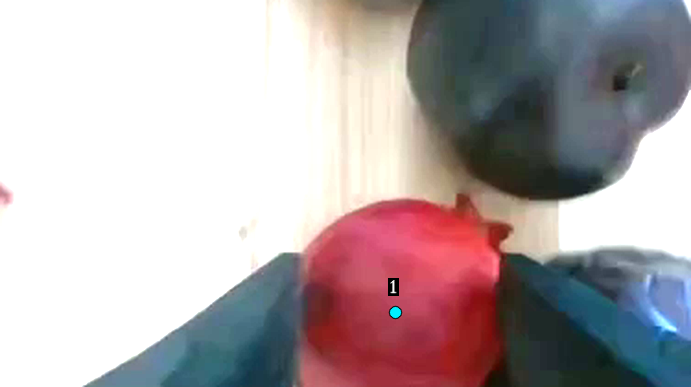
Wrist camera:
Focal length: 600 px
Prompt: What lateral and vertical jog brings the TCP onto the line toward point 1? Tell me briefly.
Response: You'd go 0.3 cm to the left and 0.3 cm down.

